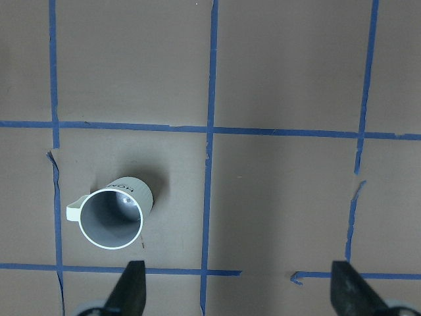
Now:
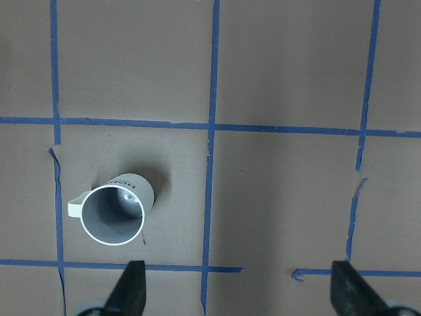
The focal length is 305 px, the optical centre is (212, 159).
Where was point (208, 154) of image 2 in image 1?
[207, 157]
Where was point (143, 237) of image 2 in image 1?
[142, 241]
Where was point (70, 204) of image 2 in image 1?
[68, 208]
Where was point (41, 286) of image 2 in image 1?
[40, 289]
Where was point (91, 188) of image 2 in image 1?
[90, 192]
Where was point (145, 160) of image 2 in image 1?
[143, 164]
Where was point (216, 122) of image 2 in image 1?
[215, 125]
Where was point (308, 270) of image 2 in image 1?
[307, 273]
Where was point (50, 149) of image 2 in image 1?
[49, 152]
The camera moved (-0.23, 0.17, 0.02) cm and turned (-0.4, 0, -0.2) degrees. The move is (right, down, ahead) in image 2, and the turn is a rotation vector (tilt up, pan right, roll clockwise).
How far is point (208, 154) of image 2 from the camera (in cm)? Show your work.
In image 1: (207, 157)
Lens distortion: small
Without the rotation = (207, 157) rotated by (0.4, 0, 0.2) degrees = (207, 155)
Shift in x = 207 - 208 = -1 px, too small to triangulate
Estimated depth ~ 49.0 cm
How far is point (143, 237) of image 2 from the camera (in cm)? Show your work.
In image 1: (142, 241)
Lens distortion: small
Without the rotation = (142, 241) rotated by (0.4, 0, 0.2) degrees = (142, 238)
Shift in x = 142 - 143 = -1 px, too small to triangulate
Estimated depth ~ 50.9 cm
